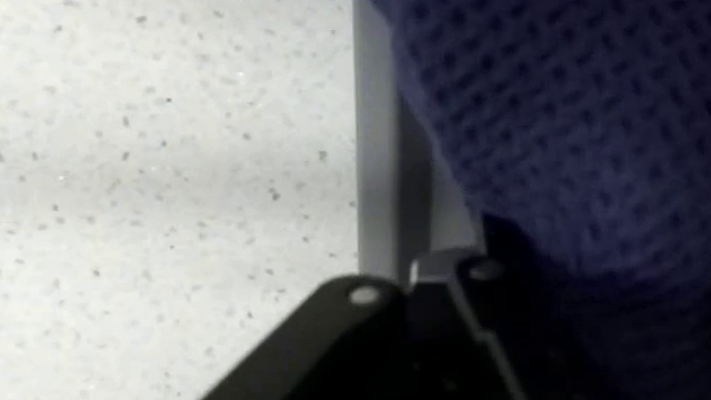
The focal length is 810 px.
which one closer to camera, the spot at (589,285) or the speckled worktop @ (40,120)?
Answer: the spot at (589,285)
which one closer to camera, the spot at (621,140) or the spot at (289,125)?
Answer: the spot at (621,140)
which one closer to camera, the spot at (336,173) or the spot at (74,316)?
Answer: the spot at (336,173)
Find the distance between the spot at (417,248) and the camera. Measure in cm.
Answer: approx. 24.1 cm
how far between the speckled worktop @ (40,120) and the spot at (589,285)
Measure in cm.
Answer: approx. 17.6 cm
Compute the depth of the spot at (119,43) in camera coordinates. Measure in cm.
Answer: approx. 22.9 cm
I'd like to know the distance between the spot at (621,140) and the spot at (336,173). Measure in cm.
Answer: approx. 12.8 cm
